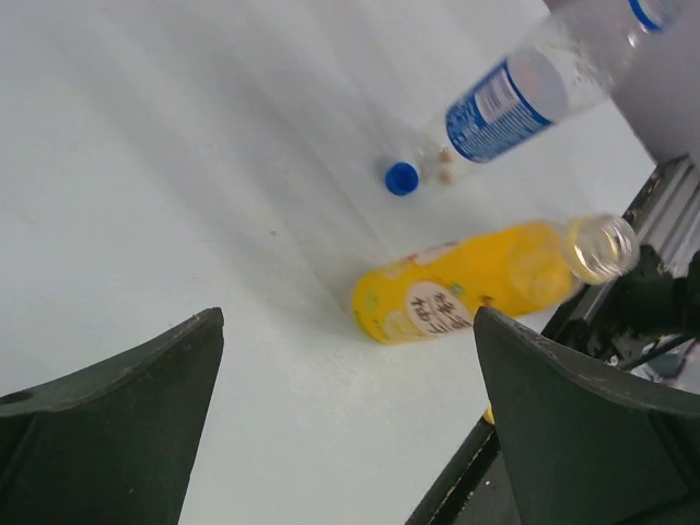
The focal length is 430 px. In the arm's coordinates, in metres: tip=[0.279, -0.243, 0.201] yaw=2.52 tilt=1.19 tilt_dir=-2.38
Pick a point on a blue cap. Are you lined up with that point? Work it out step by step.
Blue cap: pixel (401, 179)
Where the gripper would land if lowered vertically: (242, 352)
Error right in the image ≈ 0.134 m
Error up in the image ≈ 0.161 m
Image right, in the arm's axes = (cos(yaw), sin(yaw)) = (cos(2.52), sin(2.52)) = (-0.813, 0.582)
Image up, in the arm's axes = (-sin(yaw), cos(yaw)) = (-0.582, -0.813)
Move = error right * image right + error up * image up = 0.134 * (-0.813, 0.582) + 0.161 * (-0.582, -0.813) = (-0.203, -0.053) m
Goal = tip + move = (0.279, -0.243) + (-0.203, -0.053) = (0.076, -0.296) m
Distance to move = sqrt((-0.203)^2 + (-0.053)^2) = 0.210 m
Lined up (within 0.02 m)? 0.210 >= 0.02, so no
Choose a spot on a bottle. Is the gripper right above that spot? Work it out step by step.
Bottle: pixel (521, 270)
Where the gripper would land if lowered vertically: (242, 352)
Error right in the image ≈ 0.103 m
Error up in the image ≈ 0.032 m
Image right, in the arm's axes = (cos(yaw), sin(yaw)) = (cos(2.52), sin(2.52)) = (-0.813, 0.582)
Image up, in the arm's axes = (-sin(yaw), cos(yaw)) = (-0.582, -0.813)
Move = error right * image right + error up * image up = 0.103 * (-0.813, 0.582) + 0.032 * (-0.582, -0.813) = (-0.102, 0.034) m
Goal = tip + move = (0.279, -0.243) + (-0.102, 0.034) = (0.177, -0.209) m
Distance to move = sqrt((-0.102)^2 + 0.034^2) = 0.108 m
Lined up (within 0.02 m)? 0.108 >= 0.02, so no
